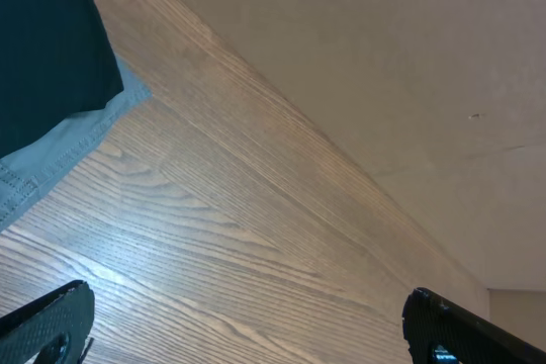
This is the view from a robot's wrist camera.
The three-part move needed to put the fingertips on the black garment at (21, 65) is 15.0 centimetres to the left, 4.8 centimetres up and 15.5 centimetres forward.
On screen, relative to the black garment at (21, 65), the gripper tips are lower.
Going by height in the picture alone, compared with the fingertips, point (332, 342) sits lower.
